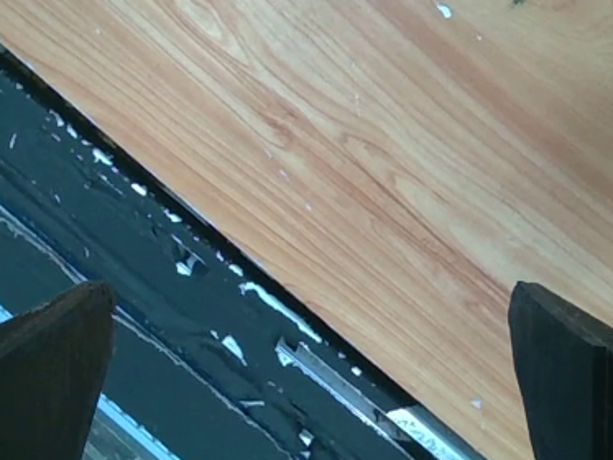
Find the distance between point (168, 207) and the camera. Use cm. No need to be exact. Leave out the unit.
33
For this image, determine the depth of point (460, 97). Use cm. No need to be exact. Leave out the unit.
26
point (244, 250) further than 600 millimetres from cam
No
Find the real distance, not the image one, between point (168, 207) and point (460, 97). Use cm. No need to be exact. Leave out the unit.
14
